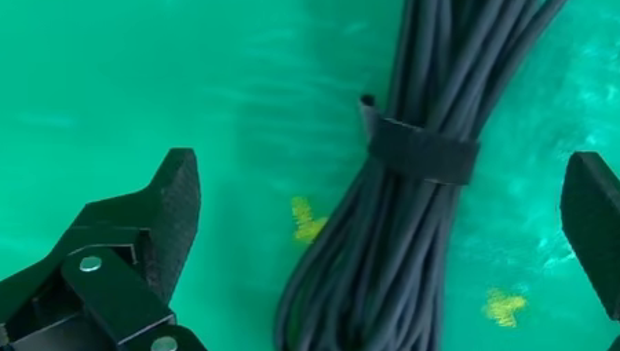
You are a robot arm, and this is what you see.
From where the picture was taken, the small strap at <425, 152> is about 146 mm away.
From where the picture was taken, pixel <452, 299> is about 181 mm away.
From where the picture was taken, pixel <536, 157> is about 168 mm away.
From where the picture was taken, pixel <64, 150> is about 183 mm away.
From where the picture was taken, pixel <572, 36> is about 158 mm away.
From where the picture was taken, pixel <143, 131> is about 178 mm away.
